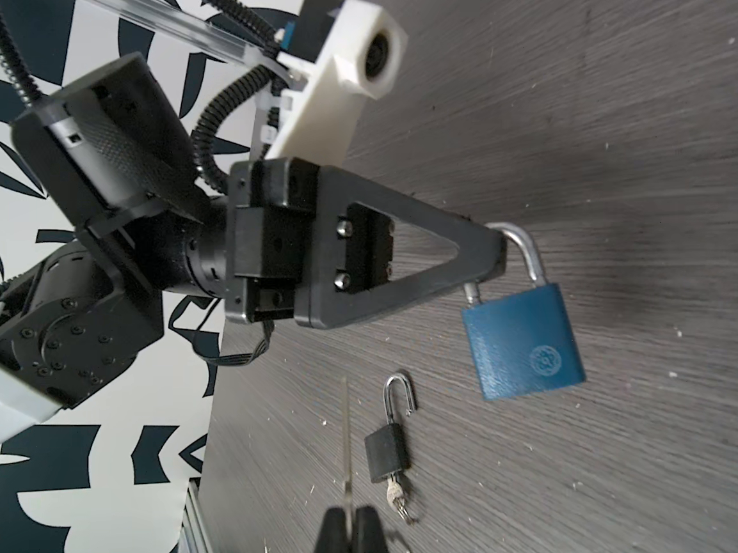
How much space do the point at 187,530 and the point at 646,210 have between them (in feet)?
2.71

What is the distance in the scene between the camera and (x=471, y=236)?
0.557 ft

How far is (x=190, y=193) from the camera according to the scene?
0.21m

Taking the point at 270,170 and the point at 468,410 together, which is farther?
the point at 468,410

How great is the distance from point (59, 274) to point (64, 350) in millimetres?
41

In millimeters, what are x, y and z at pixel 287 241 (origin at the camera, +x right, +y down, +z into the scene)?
(-35, -14, 180)

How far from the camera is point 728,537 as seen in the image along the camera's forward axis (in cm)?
14.3

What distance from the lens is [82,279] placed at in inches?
8.94

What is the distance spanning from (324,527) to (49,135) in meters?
0.20

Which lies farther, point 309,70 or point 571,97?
point 571,97

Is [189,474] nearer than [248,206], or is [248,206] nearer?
[248,206]

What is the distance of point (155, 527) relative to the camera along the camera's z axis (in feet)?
2.48

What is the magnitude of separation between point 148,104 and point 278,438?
0.35m

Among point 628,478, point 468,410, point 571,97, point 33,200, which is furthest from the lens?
point 33,200

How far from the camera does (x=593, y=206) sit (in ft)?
0.66

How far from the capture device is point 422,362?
282 millimetres

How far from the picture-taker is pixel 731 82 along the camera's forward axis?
0.16 metres

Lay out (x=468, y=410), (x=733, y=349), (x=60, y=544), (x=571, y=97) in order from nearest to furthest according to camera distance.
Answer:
(x=733, y=349), (x=571, y=97), (x=468, y=410), (x=60, y=544)

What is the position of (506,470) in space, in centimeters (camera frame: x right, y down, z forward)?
(6.8, 9.1, 21.7)

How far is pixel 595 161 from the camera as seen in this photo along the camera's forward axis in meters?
0.20

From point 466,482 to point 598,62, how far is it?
0.21 metres

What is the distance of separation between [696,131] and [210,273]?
0.21 metres

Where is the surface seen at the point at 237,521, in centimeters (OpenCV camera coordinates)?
(-16.5, 28.9, 52.7)
